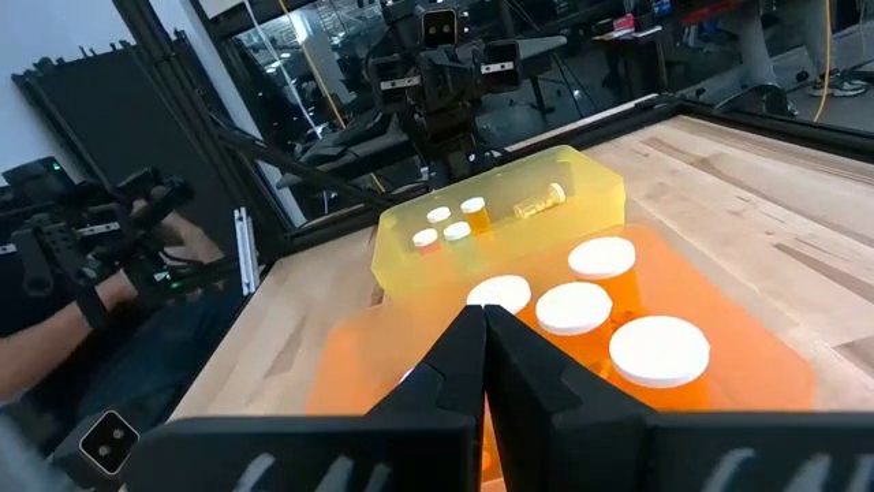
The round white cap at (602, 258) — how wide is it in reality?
About 4.5 cm, judging by the image.
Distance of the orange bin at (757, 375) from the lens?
Roughly 22.7 cm.
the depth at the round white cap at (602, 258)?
30.8 cm from the camera.
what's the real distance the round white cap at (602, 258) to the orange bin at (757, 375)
About 11.2 cm.
